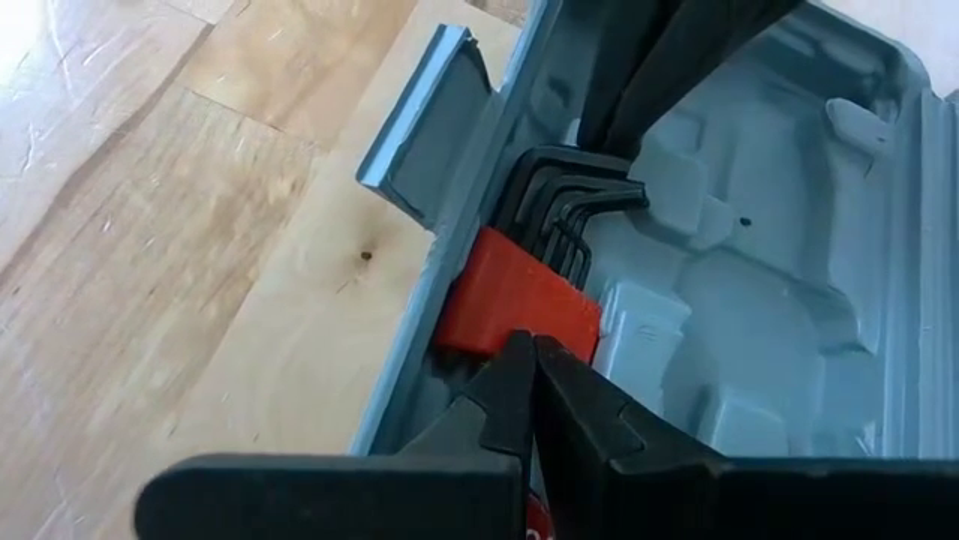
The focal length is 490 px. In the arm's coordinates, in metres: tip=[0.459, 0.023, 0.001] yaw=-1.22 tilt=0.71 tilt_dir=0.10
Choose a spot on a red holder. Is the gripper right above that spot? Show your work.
Red holder: at (517, 306)
Going straight down, the gripper lands at: (510, 368)
Gap right in the picture ≈ -0.002 m
Gap up in the picture ≈ 0.012 m
Picture right, in the arm's axes = (cos(yaw), sin(yaw)) = (cos(-1.22), sin(-1.22)) = (0.344, -0.939)
Picture up, in the arm's axes = (-sin(yaw), cos(yaw)) = (0.939, 0.344)
Move = gap right × picture right + gap up × picture up = -0.002 × (0.344, -0.939) + 0.012 × (0.939, 0.344) = (0.011, 0.006) m
New position = tip + move = (0.459, 0.023) + (0.011, 0.006) = (0.470, 0.029) m
Length of the move = √(0.011² + 0.006²) = 0.013 m
Lined up (within 0.02 m)? 0.013 < 0.02, so yes
